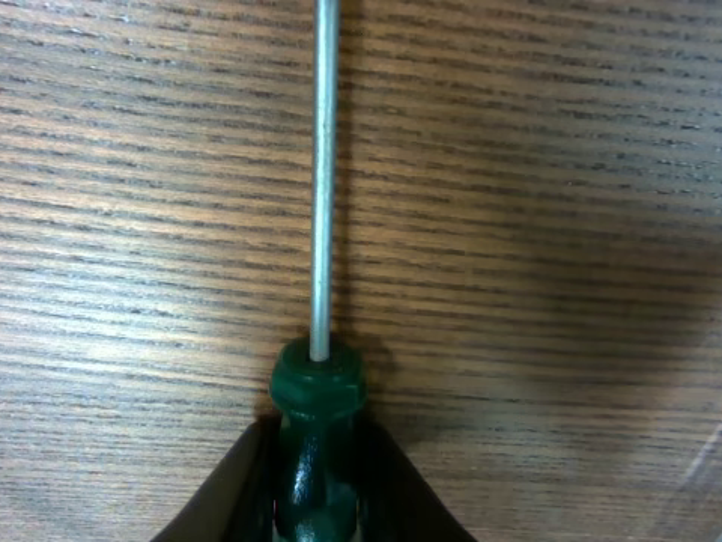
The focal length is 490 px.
- Tell me how far into the scene the surface at <0, 33> sits, measured from the camera. I need it in mm. Tell me briefly.
- Estimated at 60 millimetres.
- Guess how far the green-handled screwdriver near <318, 383> is from the lens. I need it in mm. Tell me briefly.
- The depth is 78 millimetres.
- The surface at <643, 431> is how far from the camera, in mm? Tell me briefly.
- About 102 millimetres from the camera.
- Let me know the depth of the surface at <254, 29>. I need it in mm. Tell me briefly.
- Maybe 63 millimetres.
- At what distance from the camera does the surface at <62, 149> appear, in mm? Tell me briefly.
- Its depth is about 68 millimetres.
- Determine the distance from the surface at <62, 149> to the green-handled screwdriver near <318, 383>. I need it in mm. Tell me briefly.
- Estimated: 52 millimetres.
- How far are the surface at <91, 488> and the surface at <254, 29> from each other, in mm? Tell me briefly.
- That's roughly 98 millimetres.
